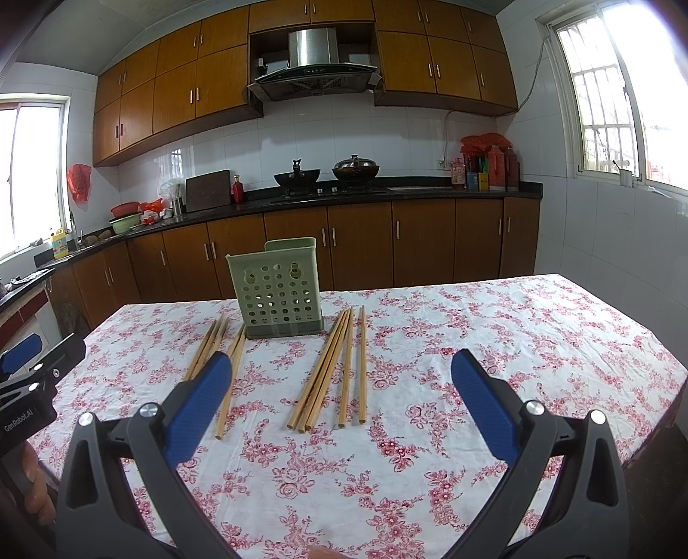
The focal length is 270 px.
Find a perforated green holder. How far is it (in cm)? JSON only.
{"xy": [275, 282], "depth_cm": 38.1}
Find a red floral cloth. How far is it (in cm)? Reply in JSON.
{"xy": [395, 486], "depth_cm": 17.3}
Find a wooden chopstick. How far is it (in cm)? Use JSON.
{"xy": [292, 422], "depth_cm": 24.6}
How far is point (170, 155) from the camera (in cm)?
179.9
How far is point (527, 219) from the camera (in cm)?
153.6
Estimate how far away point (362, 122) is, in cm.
181.6
